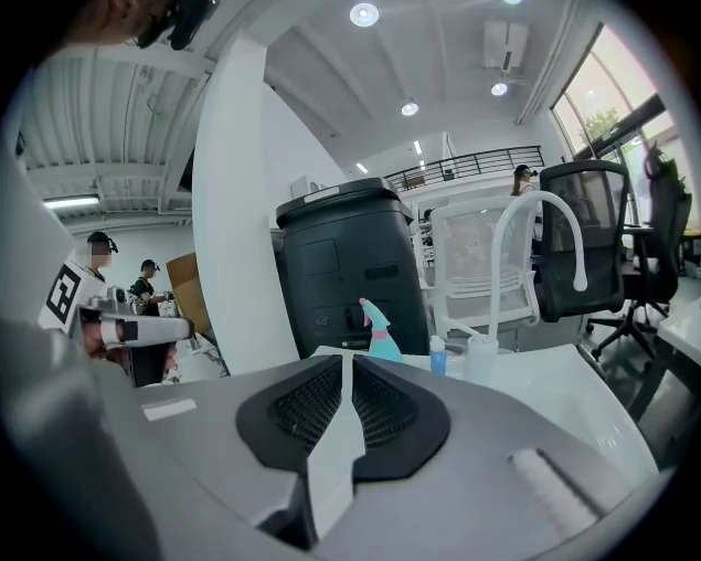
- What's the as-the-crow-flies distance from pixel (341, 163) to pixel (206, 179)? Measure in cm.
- My estimate is 608.0 centimetres.
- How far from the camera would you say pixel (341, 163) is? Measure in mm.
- Close to 5136 millimetres.
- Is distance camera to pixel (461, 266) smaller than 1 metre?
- yes
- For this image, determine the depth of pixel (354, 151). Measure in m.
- Depth: 4.903 metres.
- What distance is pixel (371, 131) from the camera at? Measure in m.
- That's 4.236 metres.
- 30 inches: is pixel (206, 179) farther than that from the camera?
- no
